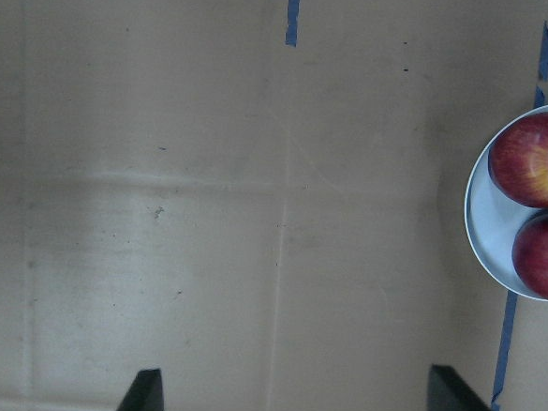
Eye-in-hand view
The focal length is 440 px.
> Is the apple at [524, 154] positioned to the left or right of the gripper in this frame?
right
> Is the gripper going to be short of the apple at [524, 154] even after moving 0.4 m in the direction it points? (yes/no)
no
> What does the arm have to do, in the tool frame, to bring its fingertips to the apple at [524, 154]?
right by 0.197 m / up by 0.092 m / forward by 0.198 m
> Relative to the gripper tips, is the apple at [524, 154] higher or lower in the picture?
higher
